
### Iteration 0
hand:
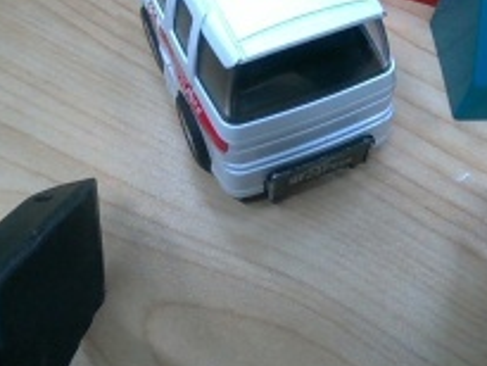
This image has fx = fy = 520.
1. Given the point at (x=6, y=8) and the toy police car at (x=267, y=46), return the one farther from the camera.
The point at (x=6, y=8).
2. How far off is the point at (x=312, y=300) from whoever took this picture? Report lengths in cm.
10.0 cm.
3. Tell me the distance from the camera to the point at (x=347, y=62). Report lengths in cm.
9.1 cm.
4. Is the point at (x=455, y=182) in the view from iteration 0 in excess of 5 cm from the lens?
Yes.

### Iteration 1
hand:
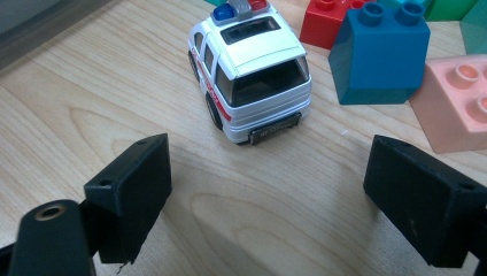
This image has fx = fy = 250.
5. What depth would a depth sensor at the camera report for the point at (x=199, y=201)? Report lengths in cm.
9.9 cm.
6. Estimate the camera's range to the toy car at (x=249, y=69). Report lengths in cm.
8.1 cm.
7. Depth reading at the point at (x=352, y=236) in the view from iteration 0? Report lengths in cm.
10.6 cm.

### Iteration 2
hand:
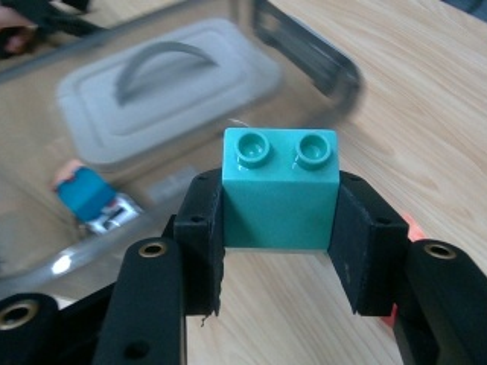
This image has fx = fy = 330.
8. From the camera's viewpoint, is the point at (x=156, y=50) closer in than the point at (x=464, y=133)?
No.
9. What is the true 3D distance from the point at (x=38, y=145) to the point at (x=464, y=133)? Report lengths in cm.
39.4 cm.
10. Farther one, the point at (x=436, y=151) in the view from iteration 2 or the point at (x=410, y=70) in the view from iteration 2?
The point at (x=410, y=70) in the view from iteration 2.
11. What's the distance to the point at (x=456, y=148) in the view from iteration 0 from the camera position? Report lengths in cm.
11.5 cm.

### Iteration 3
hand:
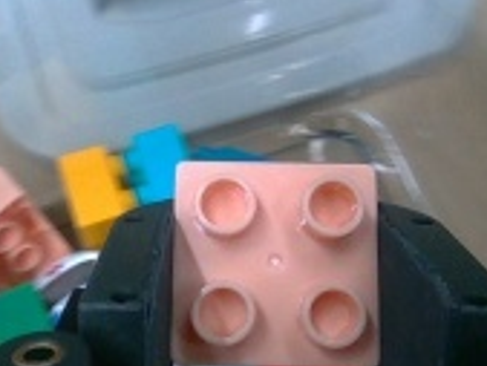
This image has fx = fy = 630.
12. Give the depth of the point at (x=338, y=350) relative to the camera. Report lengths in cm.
10.3 cm.
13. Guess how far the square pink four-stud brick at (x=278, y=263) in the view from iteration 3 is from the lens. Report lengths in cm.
10.7 cm.
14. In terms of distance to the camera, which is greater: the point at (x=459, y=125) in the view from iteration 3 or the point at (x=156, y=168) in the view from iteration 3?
The point at (x=459, y=125) in the view from iteration 3.
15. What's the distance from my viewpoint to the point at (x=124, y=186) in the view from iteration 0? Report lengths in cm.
11.3 cm.
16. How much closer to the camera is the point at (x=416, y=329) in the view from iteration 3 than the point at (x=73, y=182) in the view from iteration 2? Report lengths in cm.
17.7 cm.
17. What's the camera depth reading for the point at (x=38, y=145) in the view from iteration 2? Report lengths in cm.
27.1 cm.
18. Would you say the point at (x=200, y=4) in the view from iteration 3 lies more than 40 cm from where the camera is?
No.
